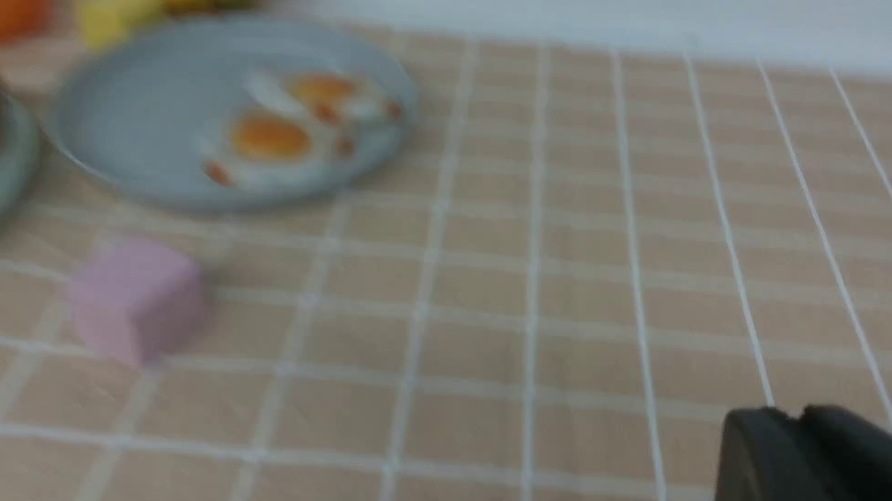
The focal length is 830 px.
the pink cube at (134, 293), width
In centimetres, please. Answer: 5.3 centimetres.
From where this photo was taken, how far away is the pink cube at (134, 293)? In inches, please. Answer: 11.9 inches.
